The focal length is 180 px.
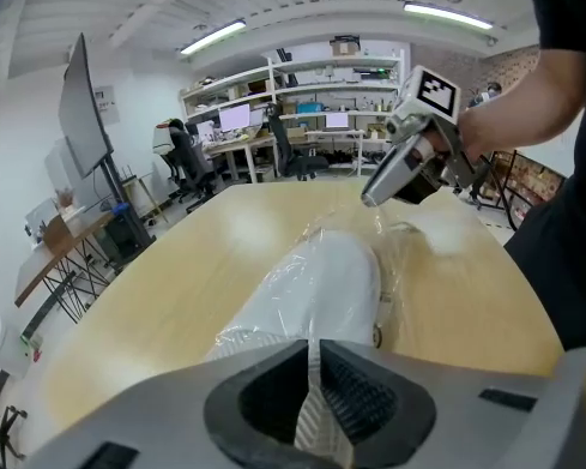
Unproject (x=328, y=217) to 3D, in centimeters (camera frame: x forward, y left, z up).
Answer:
(30.0, -6.0, 2.9)

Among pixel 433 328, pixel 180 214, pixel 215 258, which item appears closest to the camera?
pixel 433 328

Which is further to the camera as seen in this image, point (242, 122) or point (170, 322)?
point (242, 122)

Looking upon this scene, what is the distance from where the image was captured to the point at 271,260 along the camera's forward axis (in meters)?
0.230

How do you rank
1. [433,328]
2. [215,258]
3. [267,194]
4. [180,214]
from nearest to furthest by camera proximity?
[433,328] → [215,258] → [267,194] → [180,214]

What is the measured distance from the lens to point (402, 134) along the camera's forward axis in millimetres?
210

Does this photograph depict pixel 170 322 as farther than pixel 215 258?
No

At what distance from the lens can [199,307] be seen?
181 millimetres

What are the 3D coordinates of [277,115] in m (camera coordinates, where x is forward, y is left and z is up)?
(1.841, 0.190, 1.305)

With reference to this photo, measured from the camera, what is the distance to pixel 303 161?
2014mm

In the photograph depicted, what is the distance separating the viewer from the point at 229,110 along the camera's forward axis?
2.677 m

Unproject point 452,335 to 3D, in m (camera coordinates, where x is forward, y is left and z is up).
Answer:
(0.104, -0.133, -0.083)

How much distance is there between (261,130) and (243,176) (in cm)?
119.6

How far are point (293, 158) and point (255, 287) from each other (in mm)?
2145

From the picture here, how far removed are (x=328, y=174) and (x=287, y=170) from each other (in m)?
1.225

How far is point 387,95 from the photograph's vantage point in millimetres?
2513

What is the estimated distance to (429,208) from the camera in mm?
285

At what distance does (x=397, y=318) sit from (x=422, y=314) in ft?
0.081

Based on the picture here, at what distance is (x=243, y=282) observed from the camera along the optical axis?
8.07 inches

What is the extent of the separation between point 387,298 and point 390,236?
0.108m

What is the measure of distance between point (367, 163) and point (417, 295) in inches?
125.29

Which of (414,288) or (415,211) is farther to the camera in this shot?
(415,211)

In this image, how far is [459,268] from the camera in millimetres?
160
